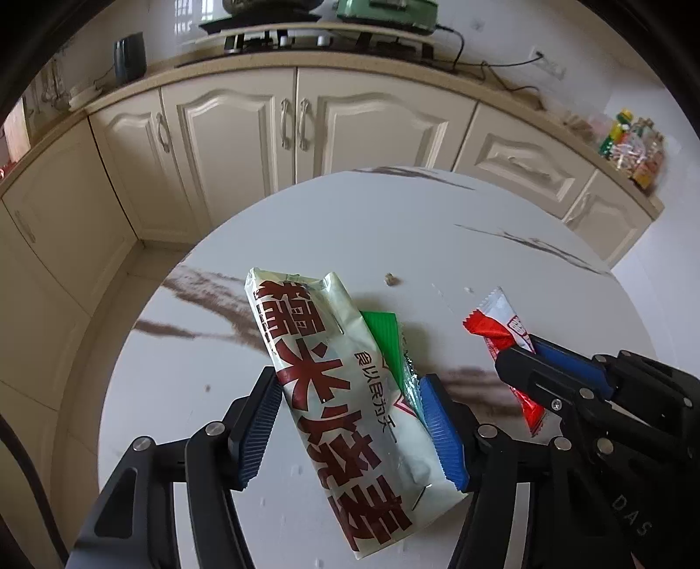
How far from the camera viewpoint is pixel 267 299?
0.122 metres

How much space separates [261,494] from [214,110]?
81.4 centimetres

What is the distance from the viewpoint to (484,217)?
0.728 ft

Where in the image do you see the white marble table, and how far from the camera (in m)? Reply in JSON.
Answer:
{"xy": [437, 245], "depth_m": 0.189}

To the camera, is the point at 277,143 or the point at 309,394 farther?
the point at 277,143

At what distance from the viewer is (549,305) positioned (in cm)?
17.3

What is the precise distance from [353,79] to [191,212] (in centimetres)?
71.8

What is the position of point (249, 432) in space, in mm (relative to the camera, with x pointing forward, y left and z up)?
(78, 31, -39)

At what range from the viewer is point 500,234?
211 millimetres

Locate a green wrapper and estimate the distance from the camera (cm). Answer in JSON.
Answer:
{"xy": [387, 345], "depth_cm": 13.8}

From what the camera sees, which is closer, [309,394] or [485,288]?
[309,394]

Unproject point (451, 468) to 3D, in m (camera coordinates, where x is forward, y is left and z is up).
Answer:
(0.074, -0.034, -0.051)

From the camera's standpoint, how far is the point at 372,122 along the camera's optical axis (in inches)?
21.78

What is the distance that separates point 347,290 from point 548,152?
2.451ft

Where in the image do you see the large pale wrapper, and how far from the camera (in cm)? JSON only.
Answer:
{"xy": [345, 402], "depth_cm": 11.8}

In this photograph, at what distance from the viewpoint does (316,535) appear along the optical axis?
88mm

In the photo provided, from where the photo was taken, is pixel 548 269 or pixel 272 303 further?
pixel 548 269

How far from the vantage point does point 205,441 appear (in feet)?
0.227

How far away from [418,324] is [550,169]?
29.64 inches

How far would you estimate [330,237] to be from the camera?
179mm
